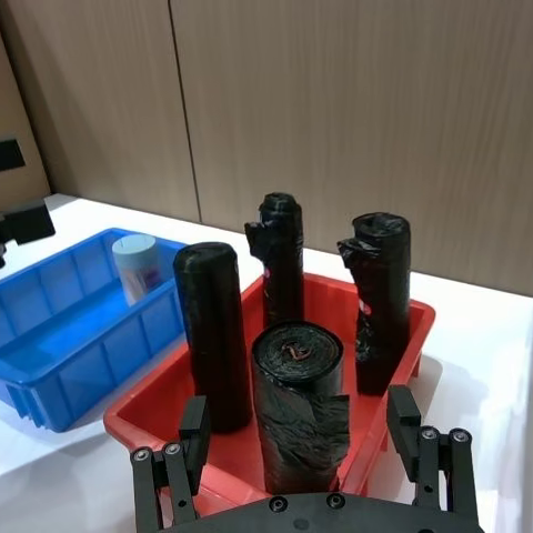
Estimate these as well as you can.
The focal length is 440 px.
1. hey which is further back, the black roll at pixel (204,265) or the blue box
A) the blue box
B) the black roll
A)
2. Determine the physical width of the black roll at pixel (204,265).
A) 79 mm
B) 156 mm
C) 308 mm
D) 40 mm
D)
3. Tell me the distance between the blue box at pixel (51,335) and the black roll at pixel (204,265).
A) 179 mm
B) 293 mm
B)
